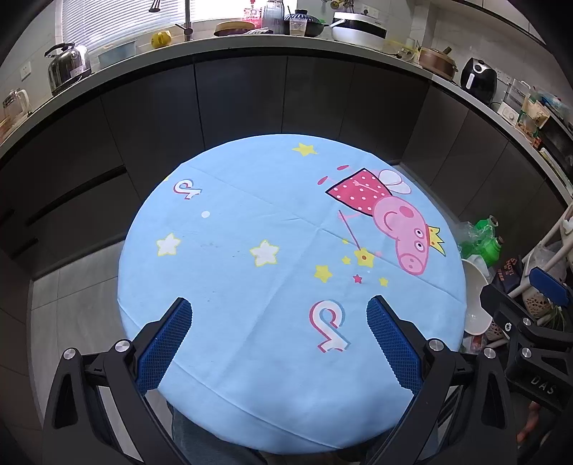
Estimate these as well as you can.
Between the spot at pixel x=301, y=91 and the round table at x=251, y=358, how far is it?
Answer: 36.6 inches
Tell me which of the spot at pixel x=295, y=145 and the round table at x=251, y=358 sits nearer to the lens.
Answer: the round table at x=251, y=358
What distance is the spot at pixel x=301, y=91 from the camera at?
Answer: 29.9 inches
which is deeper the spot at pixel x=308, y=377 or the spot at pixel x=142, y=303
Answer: the spot at pixel x=142, y=303
